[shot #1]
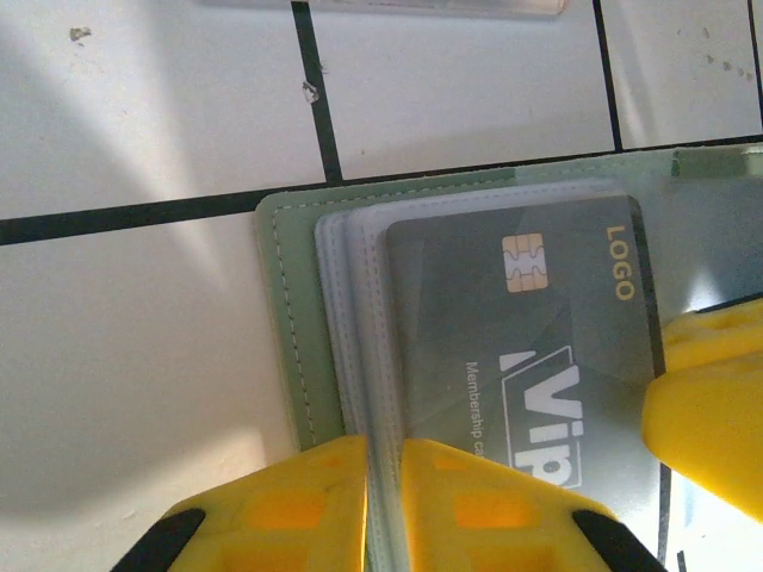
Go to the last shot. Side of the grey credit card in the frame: right.
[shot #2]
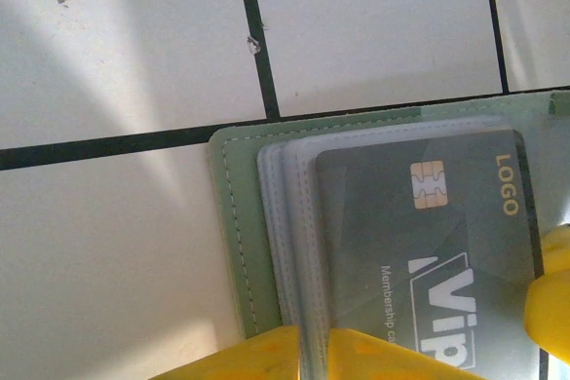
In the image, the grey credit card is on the right.
